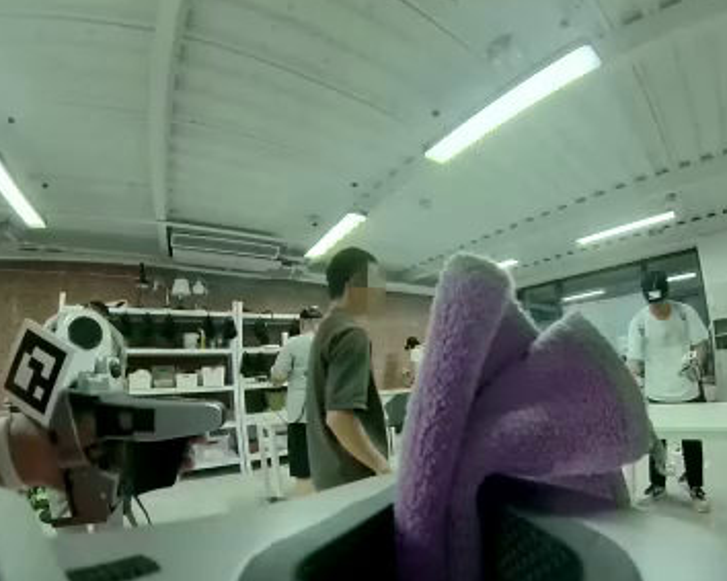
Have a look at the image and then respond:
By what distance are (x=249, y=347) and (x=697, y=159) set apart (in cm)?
529.9

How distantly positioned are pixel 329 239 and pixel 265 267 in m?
1.470

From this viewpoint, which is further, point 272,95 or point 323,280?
point 323,280

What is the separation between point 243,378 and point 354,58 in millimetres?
3393

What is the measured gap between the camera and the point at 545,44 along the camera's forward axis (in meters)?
1.322

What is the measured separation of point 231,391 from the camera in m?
3.725

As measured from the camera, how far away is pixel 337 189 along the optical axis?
3.120 metres

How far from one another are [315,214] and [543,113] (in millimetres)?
2554

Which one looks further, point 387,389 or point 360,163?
point 387,389

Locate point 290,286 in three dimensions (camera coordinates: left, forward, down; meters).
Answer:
(1.092, 4.778, -0.068)

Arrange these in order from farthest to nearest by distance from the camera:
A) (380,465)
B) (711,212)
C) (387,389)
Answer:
(387,389) > (711,212) > (380,465)

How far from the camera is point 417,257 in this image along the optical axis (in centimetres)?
507.2

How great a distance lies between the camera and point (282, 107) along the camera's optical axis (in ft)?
6.829

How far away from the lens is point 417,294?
5.830 m

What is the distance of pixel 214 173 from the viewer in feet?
9.176

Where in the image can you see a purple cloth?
[504,399]

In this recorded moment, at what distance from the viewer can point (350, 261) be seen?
111.9cm

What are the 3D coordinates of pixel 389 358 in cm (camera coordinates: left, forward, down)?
(-41.4, 524.1, 115.6)
